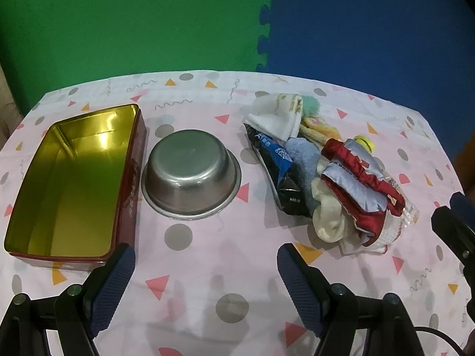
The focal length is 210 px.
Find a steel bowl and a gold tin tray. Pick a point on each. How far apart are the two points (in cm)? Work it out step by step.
Steel bowl: pixel (190, 177), depth: about 22.5 cm
Gold tin tray: pixel (75, 204), depth: about 25.8 cm
Difference across the image: about 16.9 cm
Depth difference = 25.8 - 22.5 = 3.3 cm
Total distance = sqrt(difference across the image^2 + depth difference^2) = sqrt(16.9^2 + 3.3^2) = 17.2 cm
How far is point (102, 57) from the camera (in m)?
0.415
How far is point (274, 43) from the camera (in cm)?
37.2
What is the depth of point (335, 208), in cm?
17.9
